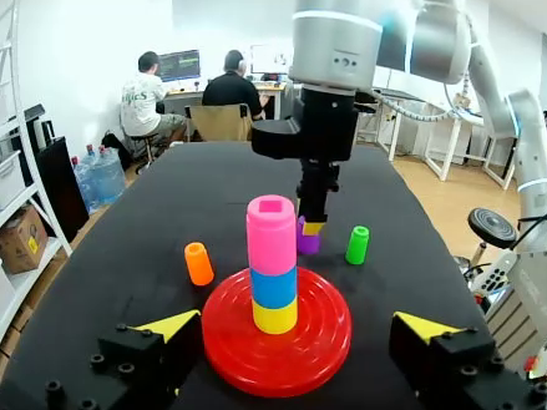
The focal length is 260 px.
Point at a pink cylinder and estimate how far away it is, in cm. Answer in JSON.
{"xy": [272, 213], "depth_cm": 18.7}
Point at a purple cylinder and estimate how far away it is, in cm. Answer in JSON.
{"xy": [307, 244], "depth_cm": 38.3}
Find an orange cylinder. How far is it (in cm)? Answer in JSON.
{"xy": [199, 267], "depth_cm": 31.6}
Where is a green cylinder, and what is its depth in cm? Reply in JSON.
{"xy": [360, 236], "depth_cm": 35.0}
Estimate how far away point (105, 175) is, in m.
1.58
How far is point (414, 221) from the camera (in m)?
0.48
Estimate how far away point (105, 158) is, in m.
1.61
